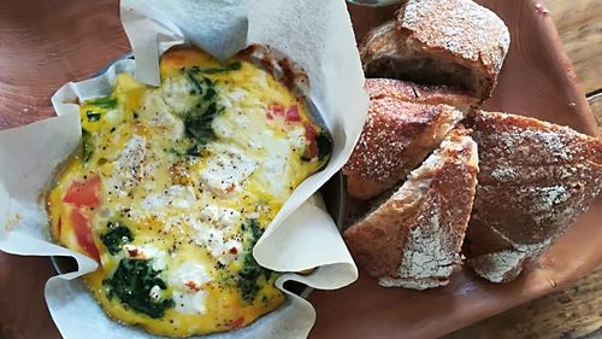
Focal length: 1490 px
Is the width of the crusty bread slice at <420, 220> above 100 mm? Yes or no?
no
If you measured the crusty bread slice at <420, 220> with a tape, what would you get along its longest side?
about 92 mm
